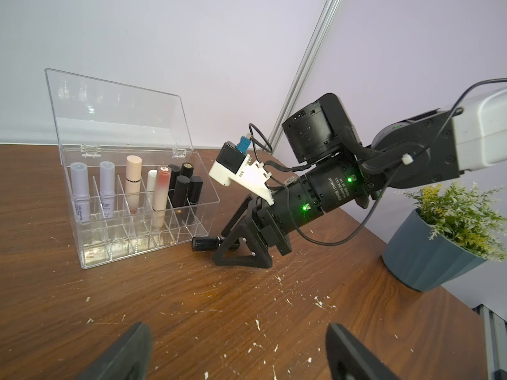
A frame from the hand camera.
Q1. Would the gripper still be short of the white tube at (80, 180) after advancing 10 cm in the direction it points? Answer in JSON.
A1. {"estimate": true}

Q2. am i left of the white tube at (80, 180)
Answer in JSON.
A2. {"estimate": false}

